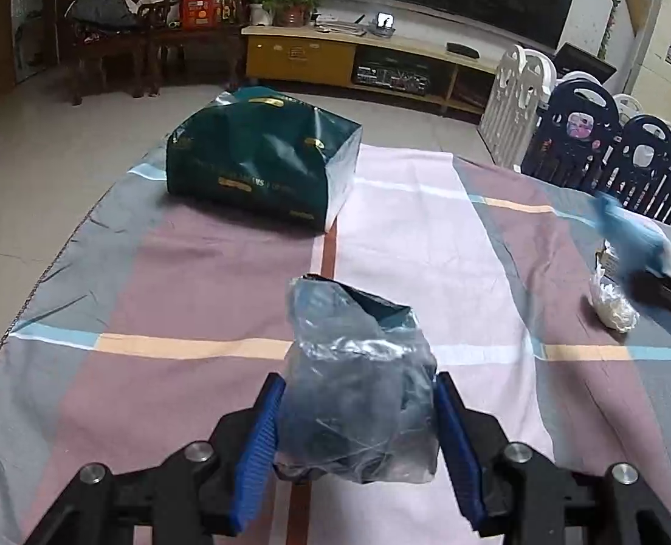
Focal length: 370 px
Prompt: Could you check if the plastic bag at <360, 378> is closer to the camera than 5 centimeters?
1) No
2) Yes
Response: 1) No

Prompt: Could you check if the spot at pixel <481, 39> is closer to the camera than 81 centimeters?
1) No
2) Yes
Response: 1) No

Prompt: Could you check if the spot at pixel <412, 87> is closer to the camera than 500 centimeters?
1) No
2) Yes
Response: 2) Yes

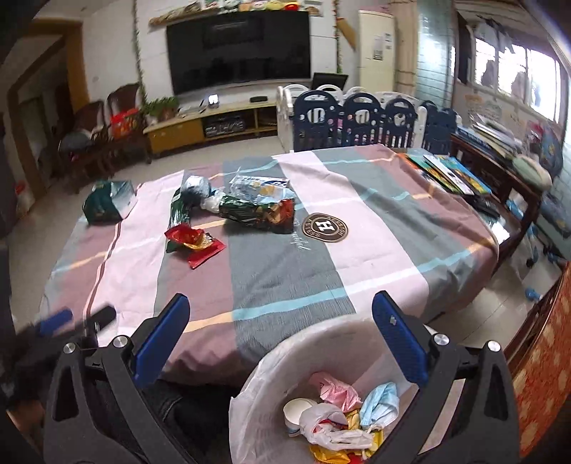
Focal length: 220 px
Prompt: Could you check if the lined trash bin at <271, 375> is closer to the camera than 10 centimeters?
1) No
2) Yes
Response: 1) No

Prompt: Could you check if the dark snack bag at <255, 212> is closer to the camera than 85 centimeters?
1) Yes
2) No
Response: 1) Yes

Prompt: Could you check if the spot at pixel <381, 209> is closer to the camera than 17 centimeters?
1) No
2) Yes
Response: 1) No

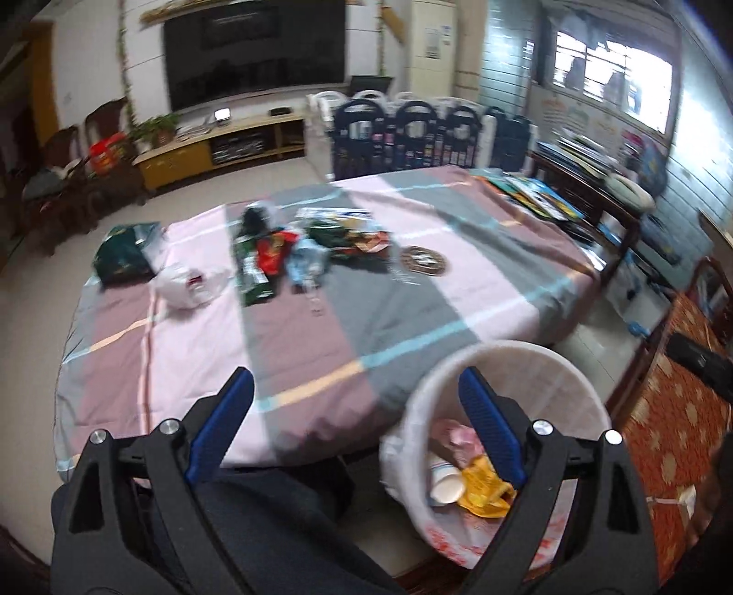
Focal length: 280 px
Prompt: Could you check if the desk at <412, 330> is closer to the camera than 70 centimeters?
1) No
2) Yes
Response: 2) Yes

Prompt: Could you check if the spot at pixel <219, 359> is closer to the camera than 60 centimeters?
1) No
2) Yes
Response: 2) Yes

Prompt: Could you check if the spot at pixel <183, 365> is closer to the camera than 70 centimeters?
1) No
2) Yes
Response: 2) Yes

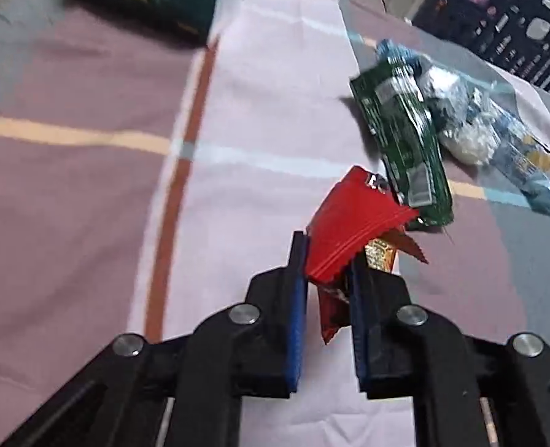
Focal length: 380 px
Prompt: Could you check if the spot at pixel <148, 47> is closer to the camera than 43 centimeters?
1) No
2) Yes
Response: 2) Yes

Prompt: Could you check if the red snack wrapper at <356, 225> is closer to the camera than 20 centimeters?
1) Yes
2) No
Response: 1) Yes

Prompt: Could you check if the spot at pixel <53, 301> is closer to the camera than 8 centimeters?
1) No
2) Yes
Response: 1) No

